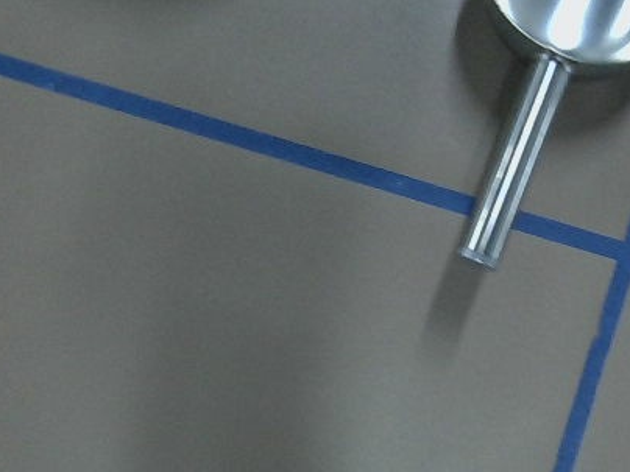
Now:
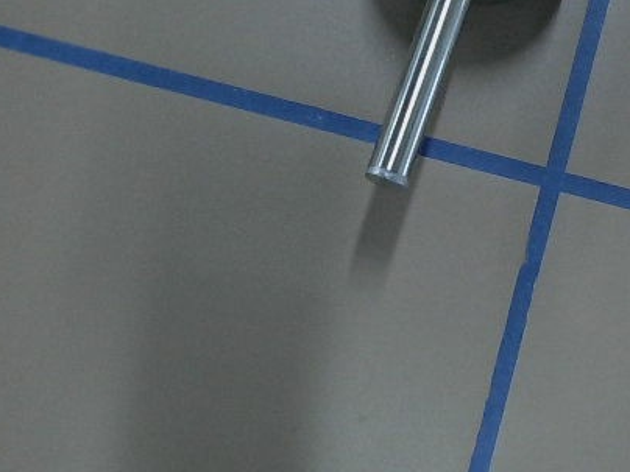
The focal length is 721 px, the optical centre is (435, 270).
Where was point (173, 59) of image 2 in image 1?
[255, 118]
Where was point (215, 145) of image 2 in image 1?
[293, 206]
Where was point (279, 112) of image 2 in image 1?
[359, 176]
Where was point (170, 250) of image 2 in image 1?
[243, 310]
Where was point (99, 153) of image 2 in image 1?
[175, 209]
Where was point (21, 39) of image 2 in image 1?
[100, 90]
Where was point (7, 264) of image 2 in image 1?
[77, 318]
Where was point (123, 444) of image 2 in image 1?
out of view
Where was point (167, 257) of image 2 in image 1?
[240, 318]
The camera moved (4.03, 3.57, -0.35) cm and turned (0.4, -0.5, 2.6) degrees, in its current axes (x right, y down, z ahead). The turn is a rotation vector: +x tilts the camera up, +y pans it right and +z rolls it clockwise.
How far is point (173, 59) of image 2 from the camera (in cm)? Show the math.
In image 1: (255, 118)
Lens distortion: small
Corrected for the turn = (255, 118) rotated by (-0.4, 0.5, -2.6) degrees = (255, 132)
Shift in x = 255 - 173 = 82 px
Pixels from centre = 255 - 435 = -180 px
Depth = (focal length · move right - pixels from centre · move ahead) / shift = (721 · 4.03 - (-180) · (-0.35)) / 82 = (2905.63 - 63) / 82 = 2842.63 / 82 = 34.7 cm
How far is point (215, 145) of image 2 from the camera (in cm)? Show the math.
In image 1: (293, 206)
Lens distortion: small
Corrected for the turn = (293, 206) rotated by (-0.4, 0.5, -2.6) degrees = (297, 218)
Shift in x = 297 - 215 = 82 px
Pixels from centre = 297 - 435 = -138 px
Depth = (focal length · move right - pixels from centre · move ahead) / shift = (721 · 4.03 - (-138) · (-0.35)) / 82 = (2905.63 - 48.3) / 82 = 2857.33 / 82 = 34.8 cm
